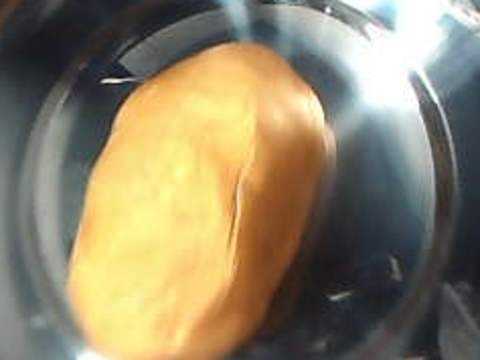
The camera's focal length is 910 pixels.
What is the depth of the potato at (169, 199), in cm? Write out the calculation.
Actual size ≈ 5.6 cm
Endpoints: (91, 173), (299, 242)
Apparent size = √((299 − 91)² + (242 − 173)²) = 219 px
Depth = focal length × actual size ÷ apparent size = 910 × 5.6 ÷ 219 = 23.3 cm
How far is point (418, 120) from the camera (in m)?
0.27
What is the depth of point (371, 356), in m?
0.26
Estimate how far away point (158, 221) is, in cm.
21.9
